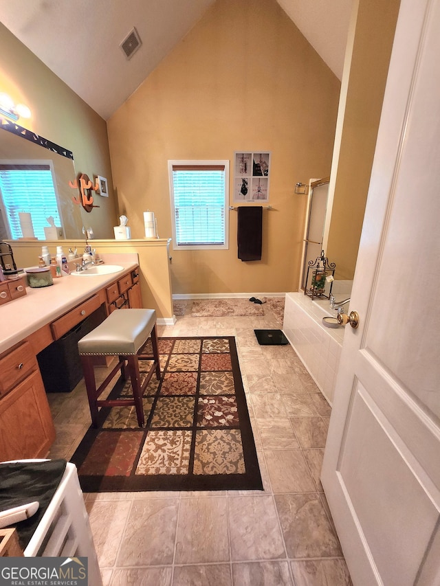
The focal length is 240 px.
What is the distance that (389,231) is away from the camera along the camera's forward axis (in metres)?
0.67

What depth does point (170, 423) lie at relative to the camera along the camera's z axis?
154cm

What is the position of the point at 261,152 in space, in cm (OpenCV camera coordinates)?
(58, -197, 332)

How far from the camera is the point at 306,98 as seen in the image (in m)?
3.12

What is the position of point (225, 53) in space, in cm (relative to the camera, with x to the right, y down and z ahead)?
(7, -300, 298)

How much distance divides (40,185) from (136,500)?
2235 mm

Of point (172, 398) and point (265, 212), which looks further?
point (265, 212)

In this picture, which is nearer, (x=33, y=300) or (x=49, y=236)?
(x=33, y=300)

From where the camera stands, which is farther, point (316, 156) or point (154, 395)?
point (316, 156)

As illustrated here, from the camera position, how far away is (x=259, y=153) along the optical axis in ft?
10.9

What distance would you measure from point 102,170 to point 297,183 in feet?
8.79

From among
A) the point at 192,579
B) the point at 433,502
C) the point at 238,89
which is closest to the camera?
the point at 433,502

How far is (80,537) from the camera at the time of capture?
0.71 m

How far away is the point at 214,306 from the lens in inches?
142

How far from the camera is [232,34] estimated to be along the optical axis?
2.93m

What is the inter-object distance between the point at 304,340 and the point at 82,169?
2977 millimetres

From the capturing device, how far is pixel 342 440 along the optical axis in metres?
0.94

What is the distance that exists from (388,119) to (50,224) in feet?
7.85

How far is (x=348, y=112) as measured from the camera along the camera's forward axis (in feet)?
6.63

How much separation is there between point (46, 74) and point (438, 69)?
286 cm

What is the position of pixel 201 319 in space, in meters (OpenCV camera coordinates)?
(-0.24, 0.35, 3.15)

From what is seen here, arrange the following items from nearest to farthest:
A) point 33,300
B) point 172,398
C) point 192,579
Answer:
point 192,579, point 33,300, point 172,398

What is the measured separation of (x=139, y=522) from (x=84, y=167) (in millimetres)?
3174
